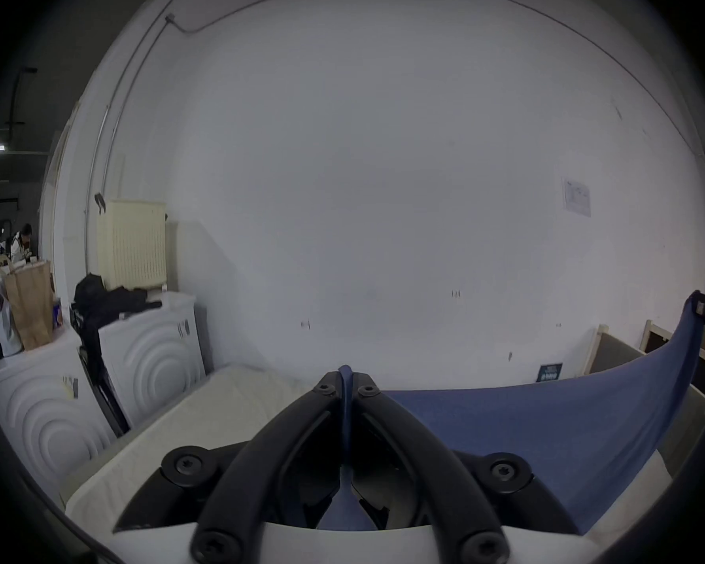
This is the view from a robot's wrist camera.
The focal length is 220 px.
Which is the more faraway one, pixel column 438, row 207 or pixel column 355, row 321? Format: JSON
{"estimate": "pixel column 355, row 321"}
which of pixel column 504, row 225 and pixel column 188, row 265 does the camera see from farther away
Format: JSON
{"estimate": "pixel column 188, row 265"}
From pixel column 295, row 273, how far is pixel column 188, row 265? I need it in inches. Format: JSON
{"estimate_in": 28.2}
